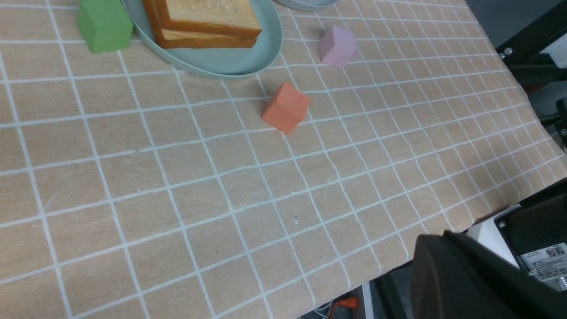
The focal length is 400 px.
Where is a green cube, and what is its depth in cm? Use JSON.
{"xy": [105, 23], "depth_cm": 35.3}
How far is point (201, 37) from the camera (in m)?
0.415
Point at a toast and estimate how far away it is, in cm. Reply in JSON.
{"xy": [219, 17], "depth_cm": 41.4}
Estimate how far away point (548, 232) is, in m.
0.497
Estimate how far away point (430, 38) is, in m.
0.736
